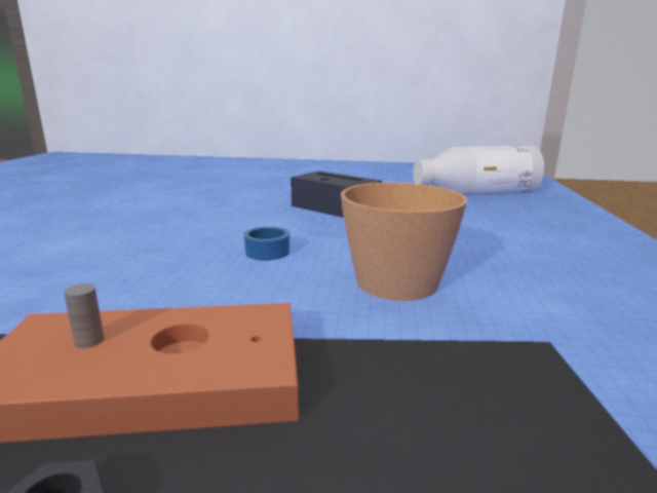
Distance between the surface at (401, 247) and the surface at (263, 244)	0.121m
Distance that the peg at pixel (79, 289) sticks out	0.026m
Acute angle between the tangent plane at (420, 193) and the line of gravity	7 deg
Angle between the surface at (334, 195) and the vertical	0 deg
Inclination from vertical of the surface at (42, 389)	90 deg
